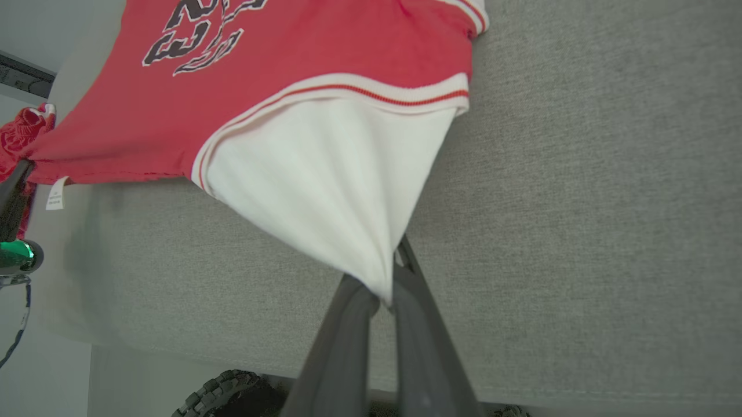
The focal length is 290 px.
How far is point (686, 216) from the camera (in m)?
0.117
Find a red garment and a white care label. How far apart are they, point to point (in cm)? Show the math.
Red garment: pixel (215, 59), depth ≈ 20.7 cm
White care label: pixel (55, 203), depth ≈ 25.1 cm
Gap in the image plane ≈ 20.6 cm
Depth gap = 25.1 − 20.7 = 4.4 cm
Distance = √(gap in the image plane² + depth gap²) = √(20.6² + 4.4²) = 21.1 cm
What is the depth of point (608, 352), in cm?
12.6
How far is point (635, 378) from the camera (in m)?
0.122
